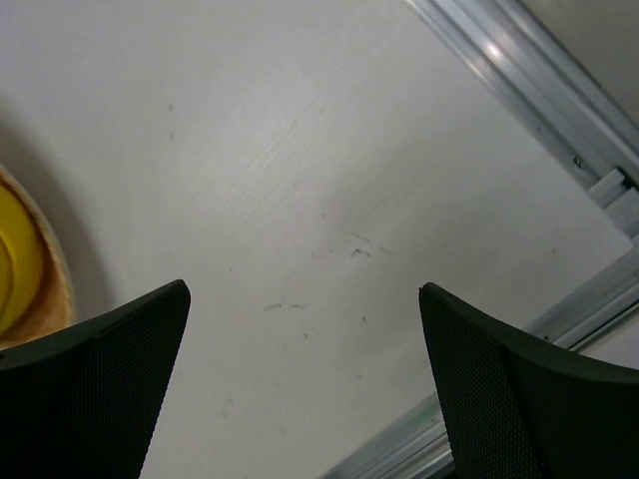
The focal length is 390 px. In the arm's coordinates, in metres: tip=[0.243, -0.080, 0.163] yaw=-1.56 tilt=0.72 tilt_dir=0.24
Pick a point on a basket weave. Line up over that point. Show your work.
Basket weave: at (50, 313)
Where the gripper would land: (351, 230)
Gap right in the picture ~ -0.260 m
Gap up in the picture ~ -0.080 m
Picture right, in the arm's axes = (cos(yaw), sin(yaw)) = (cos(-1.56), sin(-1.56)) = (0.011, -1.000)
Picture up, in the arm's axes = (-sin(yaw), cos(yaw)) = (1.000, 0.011)
Move = gap right * picture right + gap up * picture up = -0.260 * (0.011, -1.000) + (-0.080) * (1.000, 0.011) = (-0.083, 0.259) m
New position = tip + move = (0.243, -0.080) + (-0.083, 0.259) = (0.160, 0.179) m
Length of the move = sqrt((-0.083)**2 + 0.259**2) = 0.272 m
Lined up already (within 0.02 m)? 0.272 >= 0.02, so no
